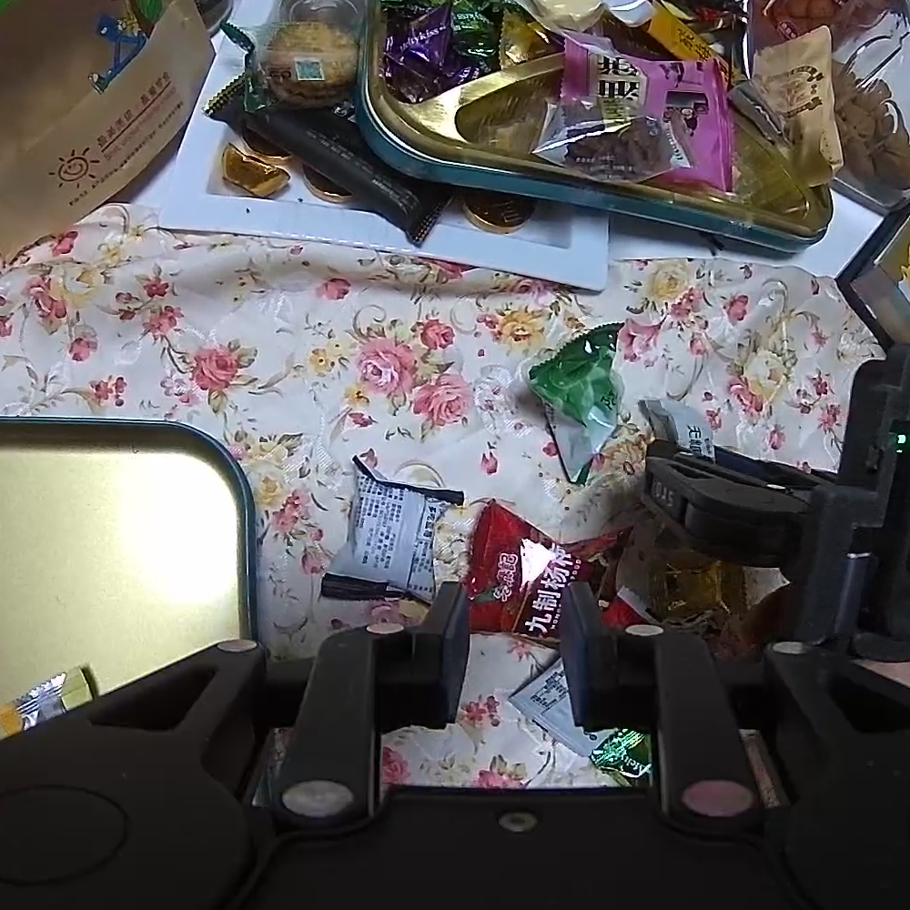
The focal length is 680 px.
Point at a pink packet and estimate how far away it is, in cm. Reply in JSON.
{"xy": [683, 96], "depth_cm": 33.0}
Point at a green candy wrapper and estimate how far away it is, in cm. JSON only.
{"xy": [577, 387], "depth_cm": 32.1}
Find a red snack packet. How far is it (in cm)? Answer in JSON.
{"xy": [521, 571], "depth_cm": 29.2}
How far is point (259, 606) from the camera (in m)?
0.282
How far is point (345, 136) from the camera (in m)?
0.309
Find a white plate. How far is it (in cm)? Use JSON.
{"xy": [561, 243], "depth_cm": 35.4}
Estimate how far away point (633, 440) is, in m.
0.355
